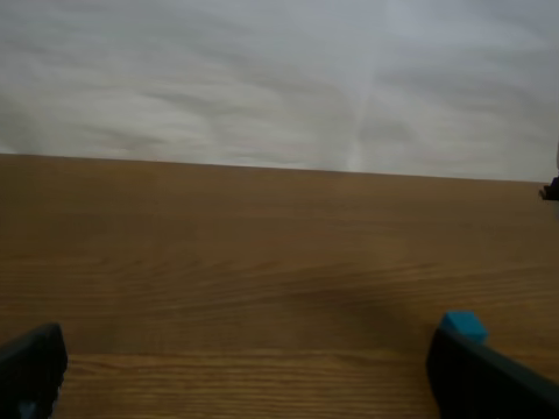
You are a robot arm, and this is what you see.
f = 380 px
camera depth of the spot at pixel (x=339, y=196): 59.2 cm
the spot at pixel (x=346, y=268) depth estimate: 43.2 cm
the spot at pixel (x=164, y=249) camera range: 40.8 cm
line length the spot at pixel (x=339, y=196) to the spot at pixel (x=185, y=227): 25.2 cm
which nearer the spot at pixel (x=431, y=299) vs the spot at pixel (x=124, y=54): the spot at pixel (x=431, y=299)
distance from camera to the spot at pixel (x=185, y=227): 45.2 cm
